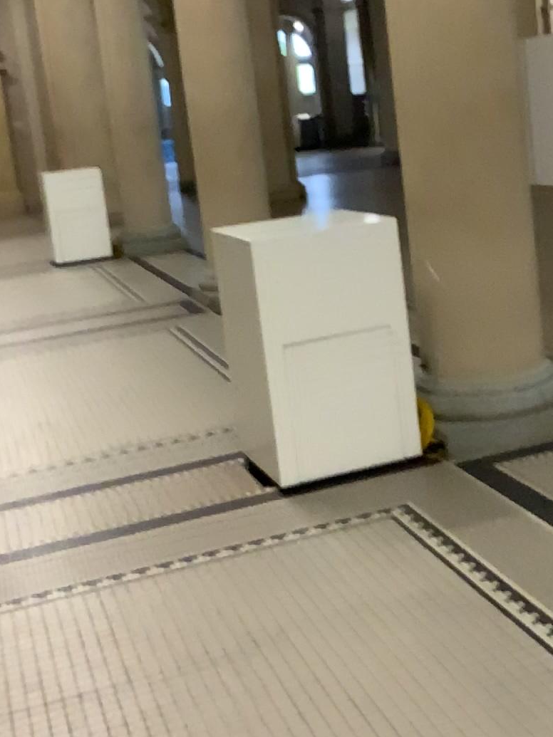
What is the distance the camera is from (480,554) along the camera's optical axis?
3.65 metres

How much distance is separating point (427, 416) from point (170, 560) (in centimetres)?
131

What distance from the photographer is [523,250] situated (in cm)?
471

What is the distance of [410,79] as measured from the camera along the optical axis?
4485mm

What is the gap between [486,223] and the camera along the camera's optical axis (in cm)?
460

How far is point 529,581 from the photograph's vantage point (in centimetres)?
342

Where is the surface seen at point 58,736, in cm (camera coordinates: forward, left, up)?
(297, 53, -90)

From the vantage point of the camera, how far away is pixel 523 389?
15.6 ft

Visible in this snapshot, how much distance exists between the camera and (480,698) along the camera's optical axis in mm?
2837

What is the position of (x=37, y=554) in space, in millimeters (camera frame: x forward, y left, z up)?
(4189, 841, -651)

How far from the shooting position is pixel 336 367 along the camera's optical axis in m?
4.46

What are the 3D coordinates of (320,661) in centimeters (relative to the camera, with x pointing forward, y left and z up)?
(314, -12, -78)

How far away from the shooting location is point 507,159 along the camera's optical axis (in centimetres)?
460
